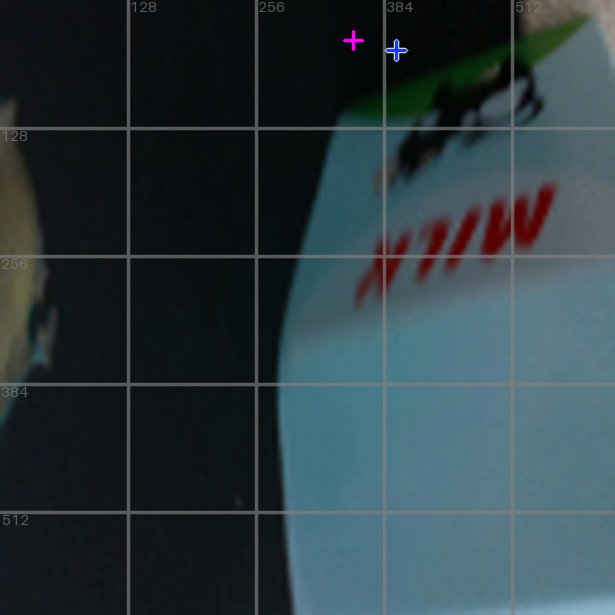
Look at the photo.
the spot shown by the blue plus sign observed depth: 95 mm
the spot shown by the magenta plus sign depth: 94 mm
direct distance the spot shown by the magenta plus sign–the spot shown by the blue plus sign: 7 mm
